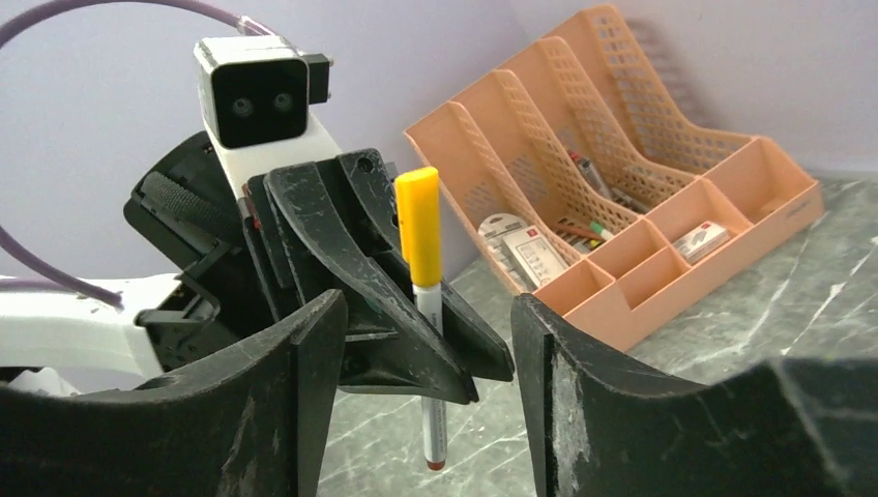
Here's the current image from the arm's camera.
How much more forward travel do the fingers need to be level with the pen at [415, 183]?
2.3 cm
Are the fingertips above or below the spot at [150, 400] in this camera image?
Above
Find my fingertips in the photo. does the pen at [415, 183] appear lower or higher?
Higher
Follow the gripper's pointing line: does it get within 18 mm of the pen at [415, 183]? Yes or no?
No
